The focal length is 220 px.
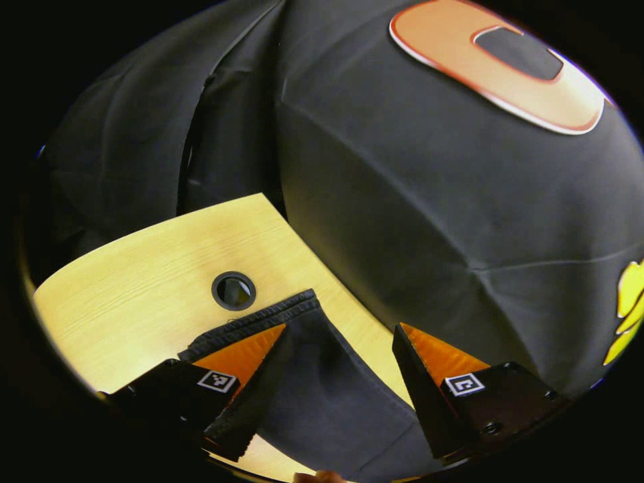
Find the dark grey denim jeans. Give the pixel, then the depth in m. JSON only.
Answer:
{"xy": [332, 396], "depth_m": 0.205}

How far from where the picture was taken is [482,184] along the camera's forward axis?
16.3 cm

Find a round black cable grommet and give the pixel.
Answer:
(234, 290)

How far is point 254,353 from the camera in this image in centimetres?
10.0

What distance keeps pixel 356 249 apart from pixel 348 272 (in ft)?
0.186

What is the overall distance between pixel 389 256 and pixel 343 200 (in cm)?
10.4

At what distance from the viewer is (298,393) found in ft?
0.636

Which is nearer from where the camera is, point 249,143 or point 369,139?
point 369,139

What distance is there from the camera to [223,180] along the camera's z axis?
18.78 inches

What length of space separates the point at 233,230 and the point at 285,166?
0.142 meters

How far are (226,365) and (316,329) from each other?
0.193m

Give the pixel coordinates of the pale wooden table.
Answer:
(143,295)

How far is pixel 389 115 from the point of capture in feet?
0.631

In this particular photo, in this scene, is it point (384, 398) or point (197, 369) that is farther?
point (384, 398)

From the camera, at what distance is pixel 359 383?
0.756ft

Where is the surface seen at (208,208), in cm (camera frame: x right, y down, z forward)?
(-18.6, -6.0, 31.4)

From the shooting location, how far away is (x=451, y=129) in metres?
0.160

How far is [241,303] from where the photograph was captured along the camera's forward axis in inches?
9.70

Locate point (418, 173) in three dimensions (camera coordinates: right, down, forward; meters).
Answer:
(0.101, -0.084, 0.202)
